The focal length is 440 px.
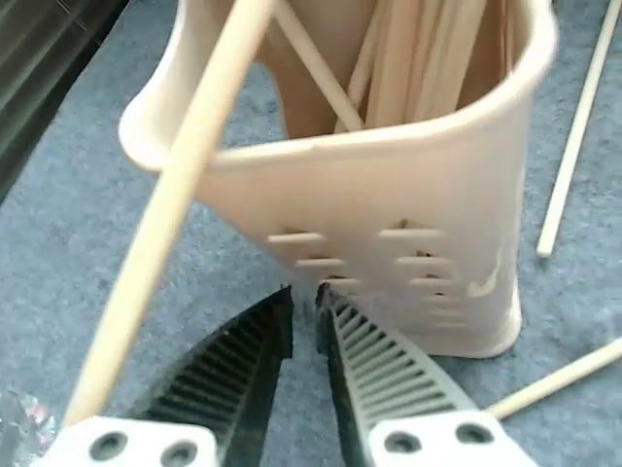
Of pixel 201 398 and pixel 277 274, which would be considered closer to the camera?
pixel 201 398

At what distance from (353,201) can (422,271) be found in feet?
0.143

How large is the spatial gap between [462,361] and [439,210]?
126 mm

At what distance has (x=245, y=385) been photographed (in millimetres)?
93

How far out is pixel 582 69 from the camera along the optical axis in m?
0.249

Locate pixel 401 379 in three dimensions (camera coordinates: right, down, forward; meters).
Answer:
(0.020, 0.031, 0.091)

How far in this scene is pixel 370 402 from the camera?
0.086 metres

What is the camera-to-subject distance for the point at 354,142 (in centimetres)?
8.7

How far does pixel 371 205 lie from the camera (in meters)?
0.106

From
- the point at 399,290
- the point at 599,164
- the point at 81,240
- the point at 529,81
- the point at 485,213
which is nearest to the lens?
the point at 529,81

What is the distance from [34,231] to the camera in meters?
0.329

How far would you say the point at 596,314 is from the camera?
19.2 cm

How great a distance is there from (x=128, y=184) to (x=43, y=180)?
0.273ft

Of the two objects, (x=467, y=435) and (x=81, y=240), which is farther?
(x=81, y=240)

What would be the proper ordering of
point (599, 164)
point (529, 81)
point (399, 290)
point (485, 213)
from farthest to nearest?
point (599, 164) → point (399, 290) → point (485, 213) → point (529, 81)

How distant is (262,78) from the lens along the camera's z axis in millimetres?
331

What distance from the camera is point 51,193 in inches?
13.47

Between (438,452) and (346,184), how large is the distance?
0.055 m

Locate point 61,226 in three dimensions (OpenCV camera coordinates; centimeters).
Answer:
(-17.5, -0.2, 32.3)

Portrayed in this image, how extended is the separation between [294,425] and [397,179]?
6.34 inches

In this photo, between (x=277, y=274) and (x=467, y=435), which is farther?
(x=277, y=274)

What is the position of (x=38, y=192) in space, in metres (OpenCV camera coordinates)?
(-0.206, -0.029, 0.347)
